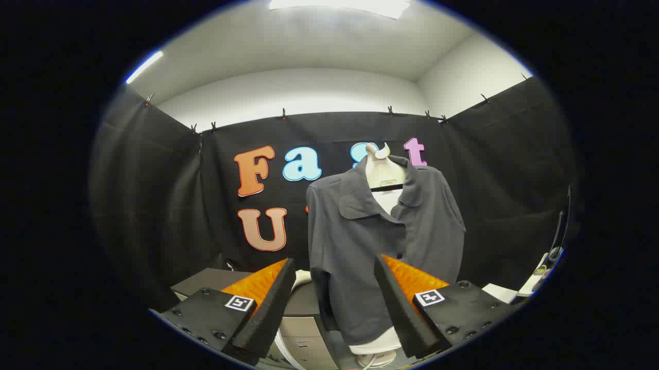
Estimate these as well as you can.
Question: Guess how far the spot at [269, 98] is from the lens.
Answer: 149.8cm

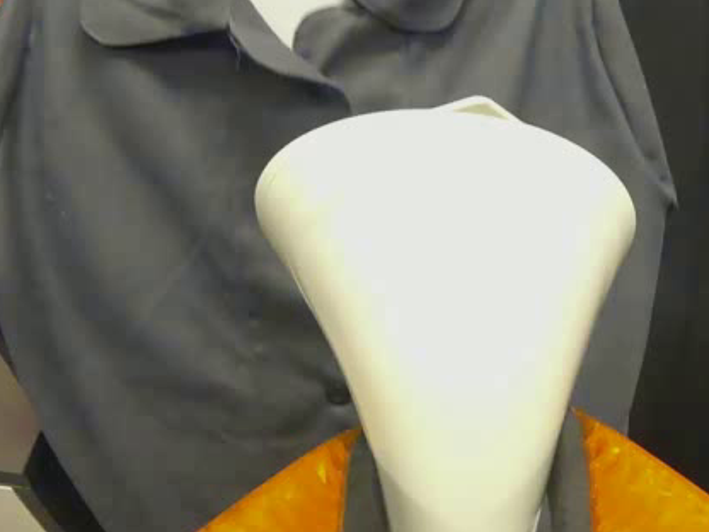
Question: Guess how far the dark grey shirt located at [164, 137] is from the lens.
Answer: 28.7cm

